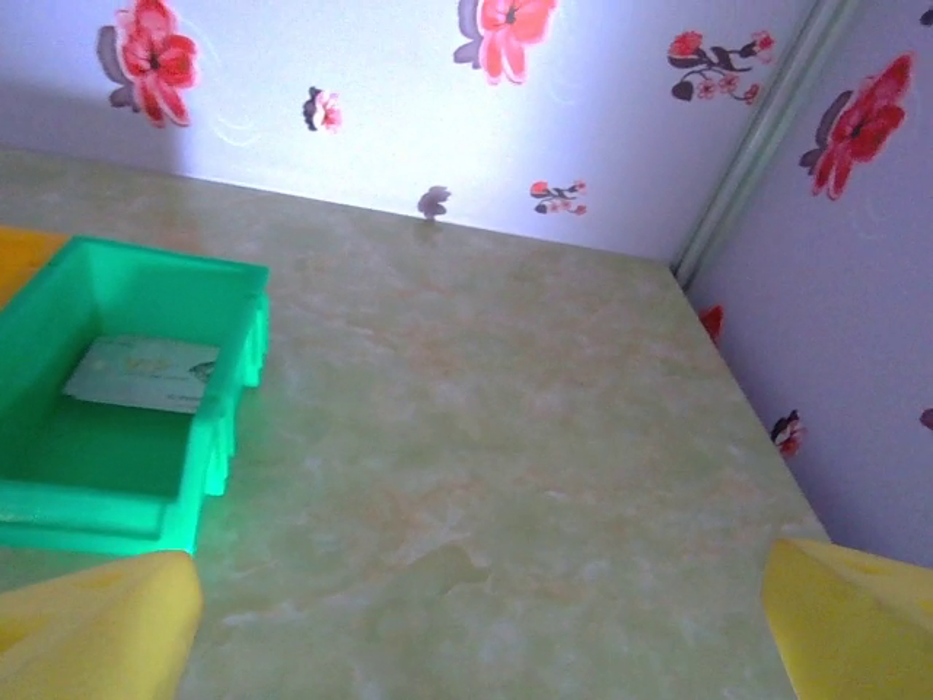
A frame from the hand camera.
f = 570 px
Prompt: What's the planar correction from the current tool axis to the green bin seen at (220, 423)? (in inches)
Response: left: 5.0; down: 3.1

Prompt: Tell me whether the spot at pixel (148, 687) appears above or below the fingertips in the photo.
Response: Below.

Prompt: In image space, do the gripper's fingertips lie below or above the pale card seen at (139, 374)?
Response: Below.

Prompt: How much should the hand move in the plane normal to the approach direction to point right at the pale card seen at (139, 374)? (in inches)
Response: left: 8.4; down: 3.6

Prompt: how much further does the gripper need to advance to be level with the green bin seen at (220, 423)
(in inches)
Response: 6.8

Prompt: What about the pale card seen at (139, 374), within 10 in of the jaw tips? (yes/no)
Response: No.

